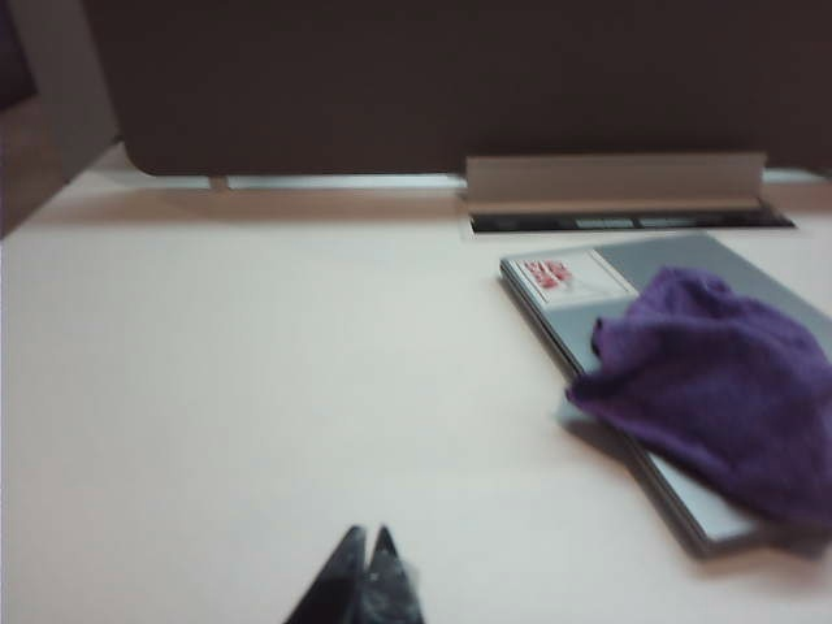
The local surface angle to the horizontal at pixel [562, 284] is 0°.
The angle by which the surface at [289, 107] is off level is 85°.
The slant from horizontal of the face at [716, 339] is 63°.
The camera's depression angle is 33°.
